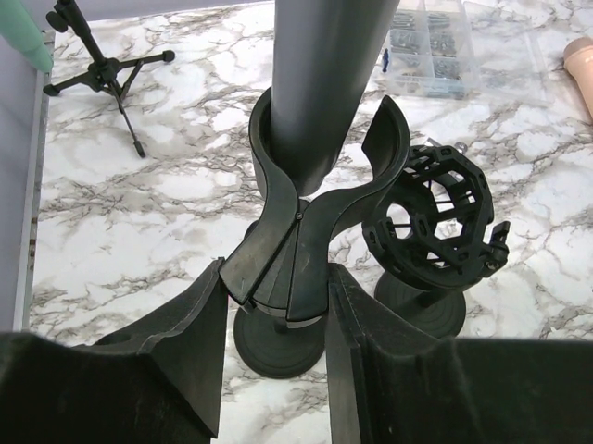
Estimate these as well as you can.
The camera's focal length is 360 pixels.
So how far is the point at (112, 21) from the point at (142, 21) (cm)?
5.0 cm
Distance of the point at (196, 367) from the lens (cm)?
8.1 cm
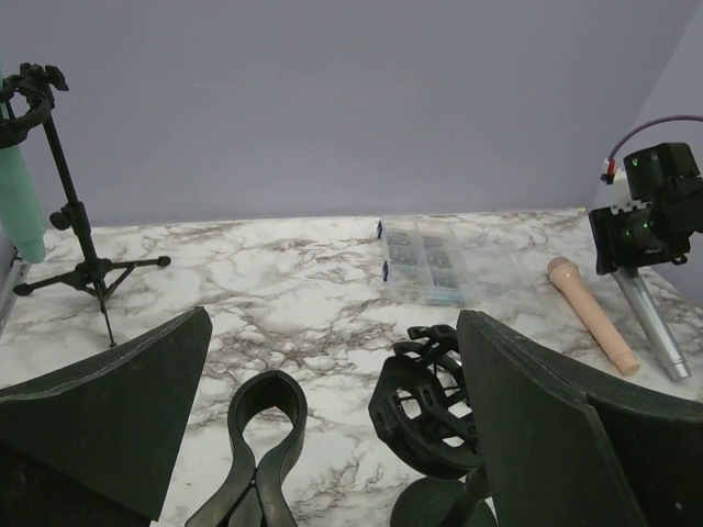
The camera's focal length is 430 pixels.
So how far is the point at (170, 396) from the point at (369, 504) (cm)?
38.5 cm
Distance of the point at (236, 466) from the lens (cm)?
21.6 cm
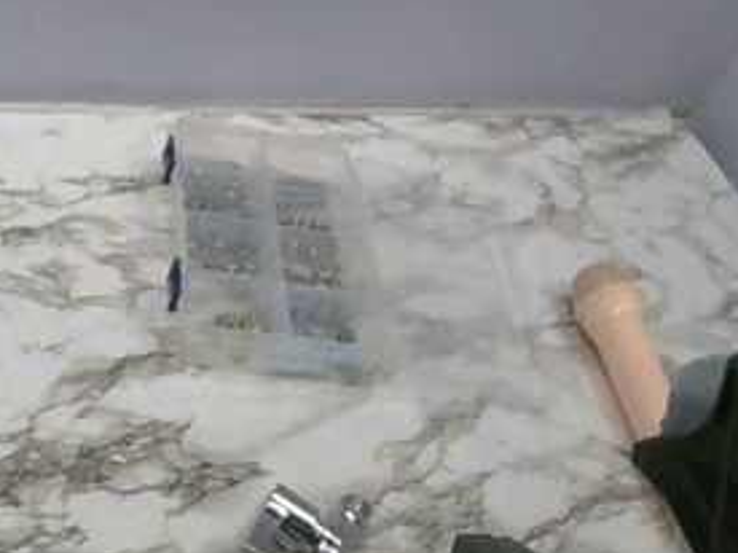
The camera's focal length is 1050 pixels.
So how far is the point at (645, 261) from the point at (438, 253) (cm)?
19.3 cm
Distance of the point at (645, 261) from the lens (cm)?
91.2 cm
